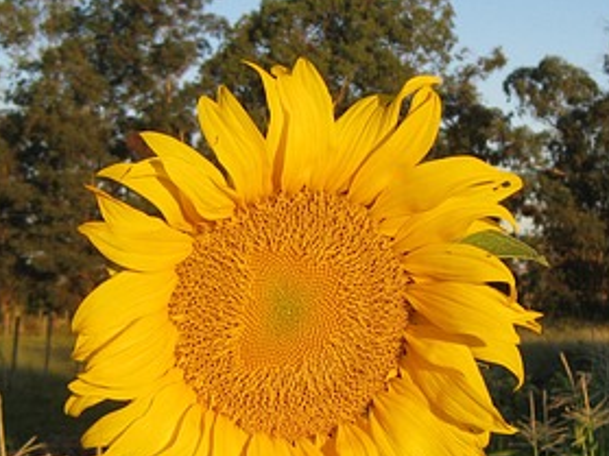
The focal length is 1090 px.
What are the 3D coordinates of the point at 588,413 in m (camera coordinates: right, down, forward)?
(1.15, 0.75, 4.31)

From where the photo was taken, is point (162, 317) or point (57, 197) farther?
point (57, 197)

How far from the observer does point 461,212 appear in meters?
1.09

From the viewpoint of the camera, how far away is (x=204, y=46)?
31777 mm

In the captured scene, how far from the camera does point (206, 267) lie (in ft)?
3.81

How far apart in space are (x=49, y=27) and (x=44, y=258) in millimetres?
7329

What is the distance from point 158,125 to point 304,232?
31.0 meters

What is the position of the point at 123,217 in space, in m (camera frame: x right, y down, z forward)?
(-0.18, -0.01, 1.09)

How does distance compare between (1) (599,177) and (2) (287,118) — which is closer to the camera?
(2) (287,118)

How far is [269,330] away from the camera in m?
1.14

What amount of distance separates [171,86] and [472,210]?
31589mm

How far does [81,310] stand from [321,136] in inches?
11.8

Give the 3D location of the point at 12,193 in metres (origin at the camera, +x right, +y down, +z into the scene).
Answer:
(-8.32, -0.97, 32.00)

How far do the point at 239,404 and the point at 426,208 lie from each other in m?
0.29

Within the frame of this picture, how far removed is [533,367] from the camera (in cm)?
1347

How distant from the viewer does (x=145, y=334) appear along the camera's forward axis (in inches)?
45.2

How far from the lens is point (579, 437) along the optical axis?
4.58 meters

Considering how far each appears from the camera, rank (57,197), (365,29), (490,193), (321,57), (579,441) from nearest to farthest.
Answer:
(490,193) → (579,441) → (321,57) → (365,29) → (57,197)

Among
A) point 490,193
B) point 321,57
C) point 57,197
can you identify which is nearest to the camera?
point 490,193

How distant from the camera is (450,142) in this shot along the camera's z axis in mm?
30125

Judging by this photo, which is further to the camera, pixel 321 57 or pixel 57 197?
pixel 57 197

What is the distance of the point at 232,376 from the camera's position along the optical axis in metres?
1.15

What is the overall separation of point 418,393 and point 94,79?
30485mm
